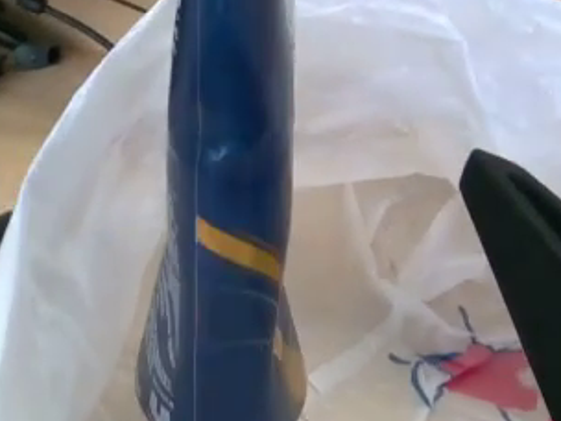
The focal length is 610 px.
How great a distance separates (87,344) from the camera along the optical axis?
0.20 metres

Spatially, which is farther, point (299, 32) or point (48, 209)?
point (299, 32)

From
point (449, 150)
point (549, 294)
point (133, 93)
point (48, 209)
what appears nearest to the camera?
point (549, 294)

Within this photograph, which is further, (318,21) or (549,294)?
(318,21)

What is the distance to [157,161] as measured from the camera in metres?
0.24

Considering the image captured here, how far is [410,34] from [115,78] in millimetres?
110

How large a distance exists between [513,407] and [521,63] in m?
0.13

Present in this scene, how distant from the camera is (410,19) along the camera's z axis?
23.0cm

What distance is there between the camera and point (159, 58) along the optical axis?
21.6 cm

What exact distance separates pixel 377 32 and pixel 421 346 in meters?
0.13

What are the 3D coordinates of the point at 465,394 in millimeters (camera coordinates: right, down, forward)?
(70, 71, 248)

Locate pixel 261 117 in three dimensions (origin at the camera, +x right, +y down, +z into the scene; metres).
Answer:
(-0.004, -0.018, 0.115)

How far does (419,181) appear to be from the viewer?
30.6 centimetres

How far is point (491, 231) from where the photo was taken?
0.12 m

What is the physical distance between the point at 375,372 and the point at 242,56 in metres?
0.18

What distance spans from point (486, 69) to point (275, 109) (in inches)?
5.39

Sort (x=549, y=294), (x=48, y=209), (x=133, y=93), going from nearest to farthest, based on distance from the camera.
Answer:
(x=549, y=294) → (x=48, y=209) → (x=133, y=93)

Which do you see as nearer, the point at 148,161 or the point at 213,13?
the point at 213,13

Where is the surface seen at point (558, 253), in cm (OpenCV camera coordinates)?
(4.1, 0.6, 9.8)

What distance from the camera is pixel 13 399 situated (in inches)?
5.92

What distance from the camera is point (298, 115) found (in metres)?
0.26

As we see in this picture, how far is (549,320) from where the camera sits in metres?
0.10

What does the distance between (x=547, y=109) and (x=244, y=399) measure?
0.15 meters
